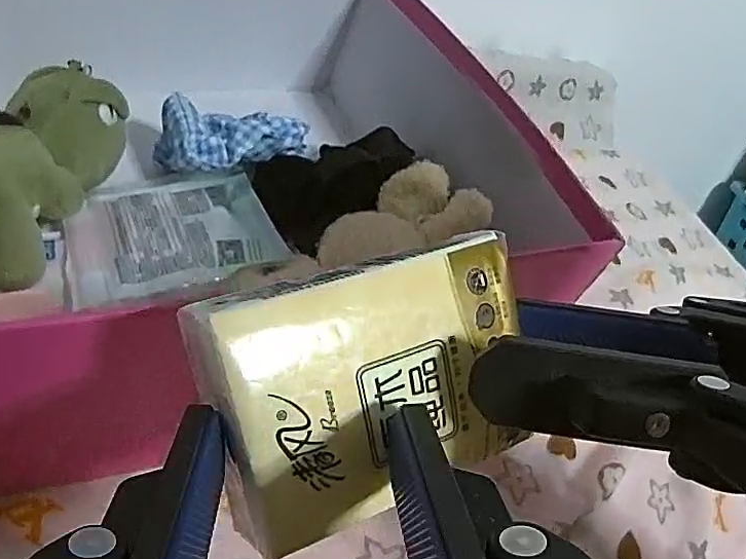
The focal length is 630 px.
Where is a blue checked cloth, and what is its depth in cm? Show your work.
Location: (195, 143)
Edges: (163, 130), (279, 154)
Span in the image = sqrt((279 - 163)^2 + (154 - 130)^2) = 118 px
Real span: about 5.9 cm
Distance from the camera = focal length * real span / span in the image = 630 * 5.9 / 118 = 31.5 cm
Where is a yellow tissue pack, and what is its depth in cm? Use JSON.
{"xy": [304, 370], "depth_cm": 11.4}
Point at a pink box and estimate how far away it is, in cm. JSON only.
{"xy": [41, 402], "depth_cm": 16.1}
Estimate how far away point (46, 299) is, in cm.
23.8
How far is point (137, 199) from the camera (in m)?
0.28
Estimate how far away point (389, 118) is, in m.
0.37
